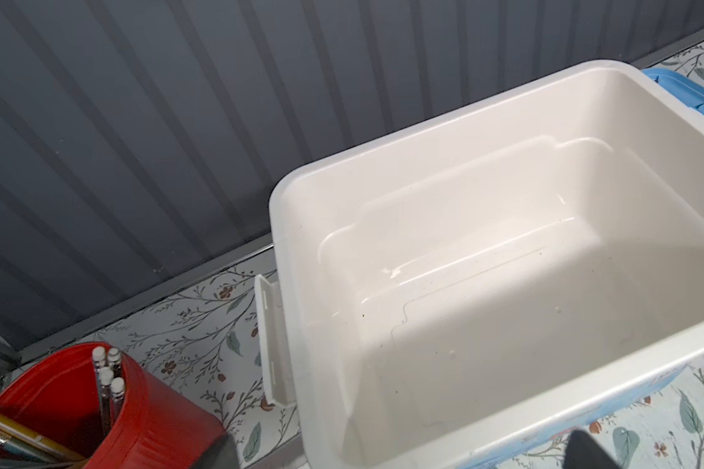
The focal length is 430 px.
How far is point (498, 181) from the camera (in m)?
0.423
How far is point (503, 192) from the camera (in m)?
0.433
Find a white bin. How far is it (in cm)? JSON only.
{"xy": [548, 242], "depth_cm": 47.0}
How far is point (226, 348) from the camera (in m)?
0.462
